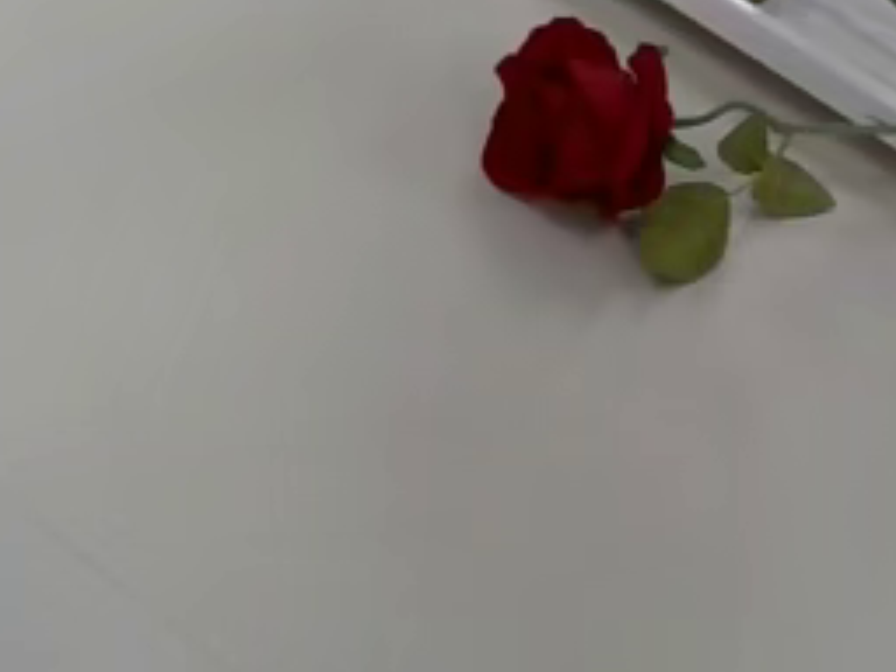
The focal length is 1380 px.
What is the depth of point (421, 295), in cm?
55.6
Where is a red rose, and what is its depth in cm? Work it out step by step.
Location: (568, 113)
Endpoints: (568, 202), (596, 33)
Apparent size = sqrt((596 - 568)**2 + (202 - 33)**2) = 171 px
Real size ~ 7.5 cm
Depth = focal length * real size / apparent size = 1380 * 7.5 / 171 = 60.5 cm
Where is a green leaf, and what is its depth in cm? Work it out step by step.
Location: (691, 229)
Endpoints: (638, 234), (726, 234)
Apparent size = 726 - 638 = 88 px
Real size ~ 4.0 cm
Depth = focal length * real size / apparent size = 1380 * 4.0 / 88 = 62.7 cm
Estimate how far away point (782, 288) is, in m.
0.640
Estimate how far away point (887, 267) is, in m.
0.680
